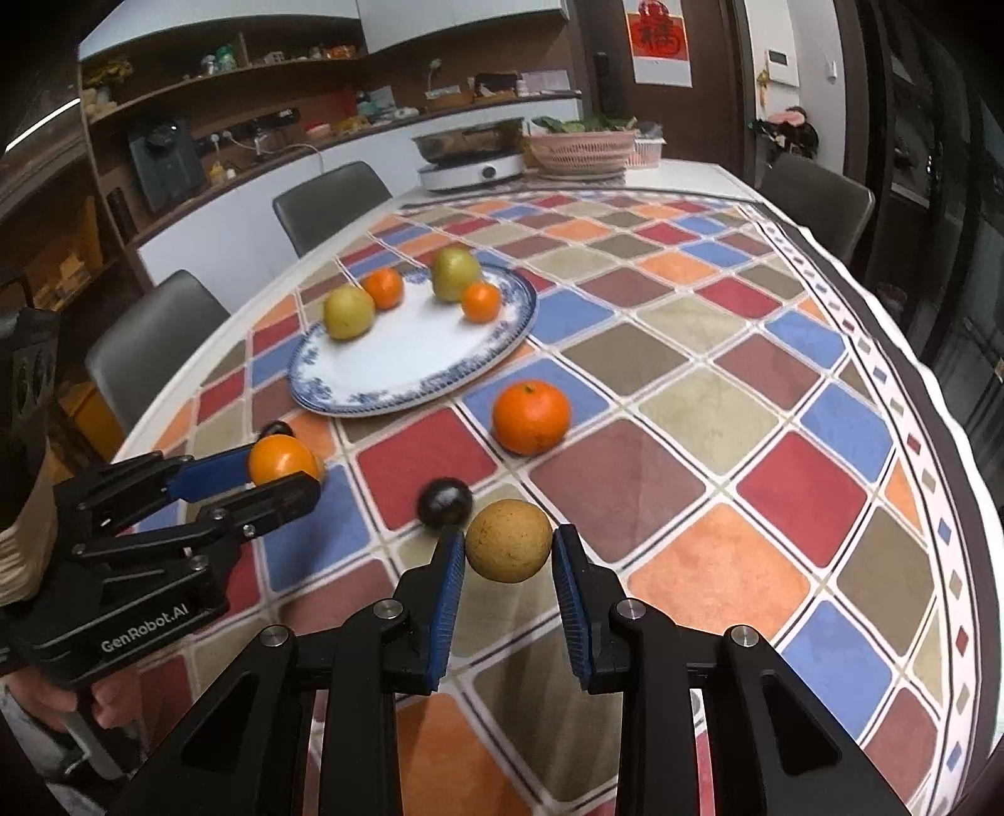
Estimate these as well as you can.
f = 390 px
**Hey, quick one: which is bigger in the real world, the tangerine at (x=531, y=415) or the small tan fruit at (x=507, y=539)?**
The tangerine

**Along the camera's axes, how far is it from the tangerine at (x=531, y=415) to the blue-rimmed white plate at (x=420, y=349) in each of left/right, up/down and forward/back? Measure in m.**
Left: 0.079 m, up: 0.055 m, forward: 0.102 m

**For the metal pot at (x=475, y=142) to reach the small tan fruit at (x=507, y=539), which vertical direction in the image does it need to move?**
Down

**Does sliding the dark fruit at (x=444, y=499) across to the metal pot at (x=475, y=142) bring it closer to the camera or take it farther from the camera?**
Farther

